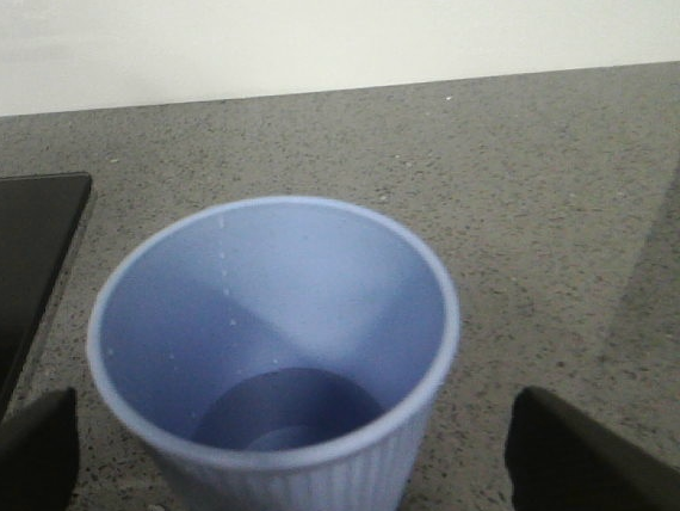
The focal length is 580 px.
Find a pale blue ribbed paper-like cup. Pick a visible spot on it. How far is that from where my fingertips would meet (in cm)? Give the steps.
Where the fingertips would meet: at (306, 431), depth ≈ 11.7 cm
Pale blue ribbed paper-like cup: at (304, 285), depth ≈ 17.7 cm
Ahead = object depth - fingertip depth = 17.7 - 11.7 = 6.0 cm
Right of the fingertips ≈ 0.0 cm
Down from the fingertips ≈ -2.8 cm
Total distance = √(ahead² + right² + down²) = √(6.0² + 0.0² + (-2.8)²) = 6.6 cm
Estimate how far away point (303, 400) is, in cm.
20.1
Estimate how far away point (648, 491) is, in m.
0.078
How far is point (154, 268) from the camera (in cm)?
15.6
